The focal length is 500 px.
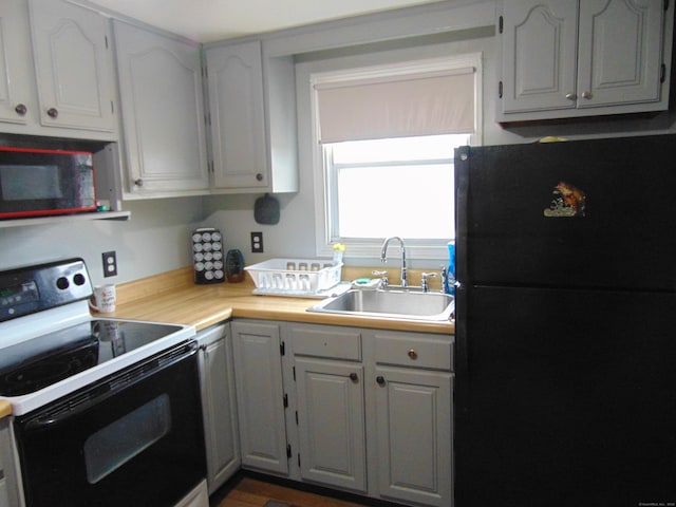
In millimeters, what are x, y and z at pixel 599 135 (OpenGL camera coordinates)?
(1159, 522, -2227)

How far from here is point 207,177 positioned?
269 centimetres

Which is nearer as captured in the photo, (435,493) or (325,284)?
(435,493)

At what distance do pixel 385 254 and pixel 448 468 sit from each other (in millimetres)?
1034

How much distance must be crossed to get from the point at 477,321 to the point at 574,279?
0.35 meters

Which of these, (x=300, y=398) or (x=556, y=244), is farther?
(x=300, y=398)

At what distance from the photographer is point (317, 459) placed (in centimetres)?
228

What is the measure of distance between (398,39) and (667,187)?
57.7 inches

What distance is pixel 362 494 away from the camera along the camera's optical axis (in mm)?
2232

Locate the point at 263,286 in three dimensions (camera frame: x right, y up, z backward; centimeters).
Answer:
(-38, -17, -259)

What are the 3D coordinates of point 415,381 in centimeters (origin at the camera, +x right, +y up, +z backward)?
(31, -52, -202)

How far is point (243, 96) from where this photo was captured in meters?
2.57

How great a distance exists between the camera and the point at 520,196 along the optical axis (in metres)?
1.68

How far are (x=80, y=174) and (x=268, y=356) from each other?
3.53 feet

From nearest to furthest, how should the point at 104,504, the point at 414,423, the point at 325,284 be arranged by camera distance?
the point at 104,504, the point at 414,423, the point at 325,284

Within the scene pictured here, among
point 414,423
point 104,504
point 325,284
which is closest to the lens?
point 104,504

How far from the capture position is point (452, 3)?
218 centimetres

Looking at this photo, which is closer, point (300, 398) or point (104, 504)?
point (104, 504)

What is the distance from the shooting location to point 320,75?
8.79 ft

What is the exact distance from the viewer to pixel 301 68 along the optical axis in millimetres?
2725

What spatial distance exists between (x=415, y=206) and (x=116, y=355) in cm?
162

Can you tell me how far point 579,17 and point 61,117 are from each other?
1.99 m

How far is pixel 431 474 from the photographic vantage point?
6.78ft
